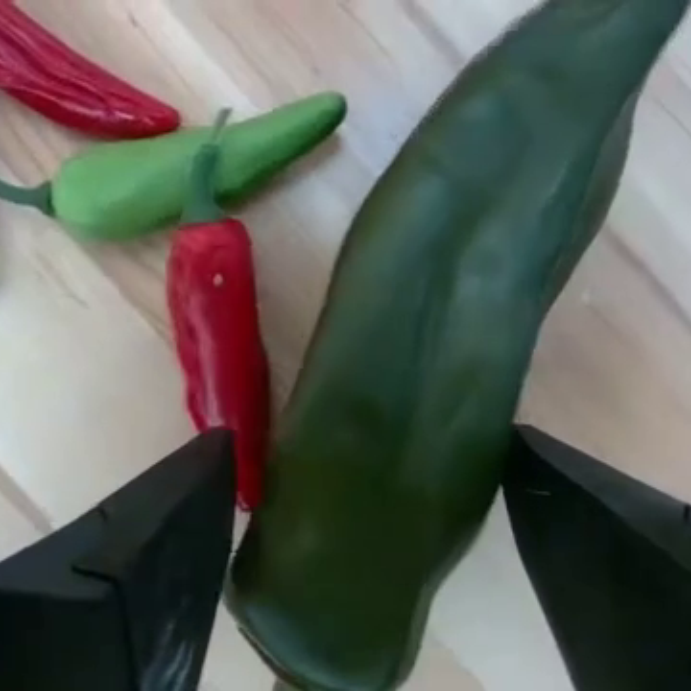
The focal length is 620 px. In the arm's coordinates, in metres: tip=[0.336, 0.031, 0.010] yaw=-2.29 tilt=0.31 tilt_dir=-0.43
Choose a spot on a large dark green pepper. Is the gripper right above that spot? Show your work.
Large dark green pepper: pixel (428, 365)
Going straight down, the gripper lands at: (375, 454)
Error right in the image ≈ 0.008 m
Error up in the image ≈ 0.017 m
Image right, in the arm's axes = (cos(yaw), sin(yaw)) = (cos(-2.29), sin(-2.29)) = (-0.659, -0.752)
Image up, in the arm's axes = (-sin(yaw), cos(yaw)) = (0.752, -0.659)
Move = error right × image right + error up × image up = 0.008 × (-0.659, -0.752) + 0.017 × (0.752, -0.659) = (0.008, -0.017) m
Target = tip + move = (0.336, 0.031) + (0.008, -0.017) = (0.344, 0.014) m
Distance to move = √(0.008² + (-0.017)²) = 0.019 m
Lined up (within 0.02 m)? 0.019 < 0.02, so yes
